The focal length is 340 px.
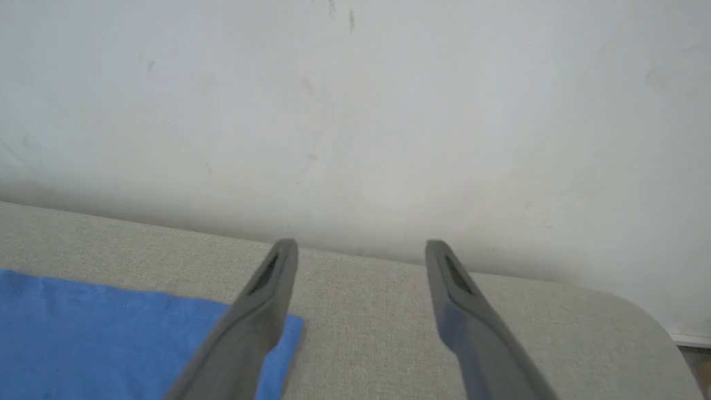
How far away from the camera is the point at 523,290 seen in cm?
36.8

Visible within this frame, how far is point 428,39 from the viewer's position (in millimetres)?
277

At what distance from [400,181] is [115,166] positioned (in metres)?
0.361

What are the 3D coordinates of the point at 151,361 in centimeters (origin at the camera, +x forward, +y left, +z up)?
(25.7, 15.7, -12.4)

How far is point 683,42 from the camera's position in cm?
25.5

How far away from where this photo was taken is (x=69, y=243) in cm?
32.6

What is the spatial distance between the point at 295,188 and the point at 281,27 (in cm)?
19.7

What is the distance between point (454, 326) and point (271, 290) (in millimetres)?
46

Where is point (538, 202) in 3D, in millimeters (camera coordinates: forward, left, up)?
(408, -223, -3)

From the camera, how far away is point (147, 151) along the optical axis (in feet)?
1.328

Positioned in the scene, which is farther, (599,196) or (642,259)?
(642,259)

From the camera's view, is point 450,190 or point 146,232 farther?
point 450,190

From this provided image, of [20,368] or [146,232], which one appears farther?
[146,232]

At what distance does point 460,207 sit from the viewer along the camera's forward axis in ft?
1.410

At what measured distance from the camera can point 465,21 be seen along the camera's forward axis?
0.263 metres

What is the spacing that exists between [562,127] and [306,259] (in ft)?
0.942

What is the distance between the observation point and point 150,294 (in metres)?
0.297
